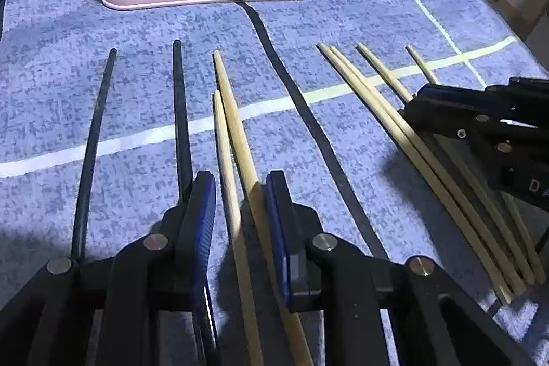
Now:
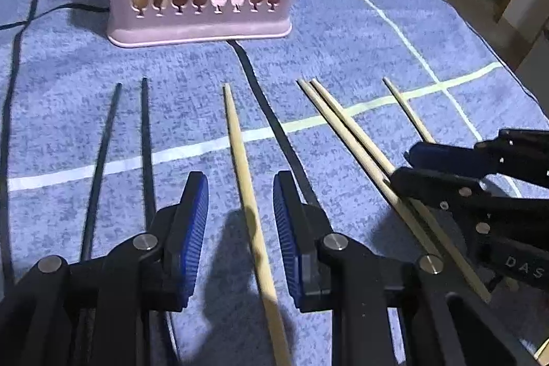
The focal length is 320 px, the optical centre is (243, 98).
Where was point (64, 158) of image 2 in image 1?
[50, 138]
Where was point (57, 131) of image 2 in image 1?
[42, 107]
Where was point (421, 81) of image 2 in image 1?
[444, 51]
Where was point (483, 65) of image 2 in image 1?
[500, 39]
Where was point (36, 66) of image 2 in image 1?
[19, 34]
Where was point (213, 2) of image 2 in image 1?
out of view
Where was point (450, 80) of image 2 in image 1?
[471, 52]
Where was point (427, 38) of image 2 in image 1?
[444, 7]
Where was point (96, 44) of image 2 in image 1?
[88, 7]
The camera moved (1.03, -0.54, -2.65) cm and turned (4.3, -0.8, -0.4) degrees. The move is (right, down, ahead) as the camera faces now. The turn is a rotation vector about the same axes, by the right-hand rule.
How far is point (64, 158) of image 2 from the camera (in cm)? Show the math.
Match in image 1: (50, 138)
Lens distortion: too large to triangulate
Depth ≈ 15.3 cm
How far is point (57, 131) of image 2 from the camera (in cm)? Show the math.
Match in image 1: (42, 107)
Lens distortion: too large to triangulate
Depth ≈ 16.2 cm
